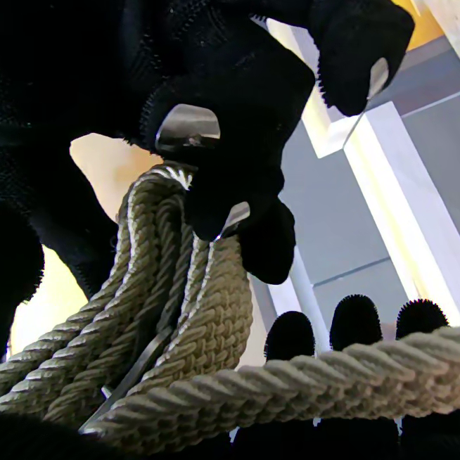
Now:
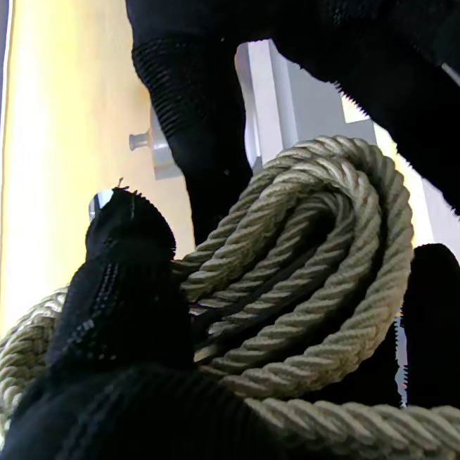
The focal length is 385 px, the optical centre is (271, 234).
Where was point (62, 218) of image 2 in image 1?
[63, 309]
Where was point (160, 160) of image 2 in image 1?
hidden
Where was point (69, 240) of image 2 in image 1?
hidden
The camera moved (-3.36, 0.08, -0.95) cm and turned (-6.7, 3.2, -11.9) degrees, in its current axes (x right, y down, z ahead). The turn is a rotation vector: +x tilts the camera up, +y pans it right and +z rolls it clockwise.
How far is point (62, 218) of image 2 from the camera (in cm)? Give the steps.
Same point in image 1: (63, 309)
Lens distortion: small
With the camera's turn undone = (63, 309) rotated by (6.7, -3.2, 11.9) degrees = (30, 218)
Parallax in x = 30 - 62 = -32 px
Pixels from centre = 30 - 271 = -241 px
Depth = (focal length · move right - pixels from centre · move ahead) / parallax = (385 · (-3.36) - (-241) · (-0.95)) / (-32) = (-1293.6 - 228.95) / (-32) = -1522.55 / (-32) = 47.6 cm
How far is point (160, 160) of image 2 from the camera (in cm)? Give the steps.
Same point in image 1: hidden, so can't triangulate
Estimated depth ≈ 47.3 cm
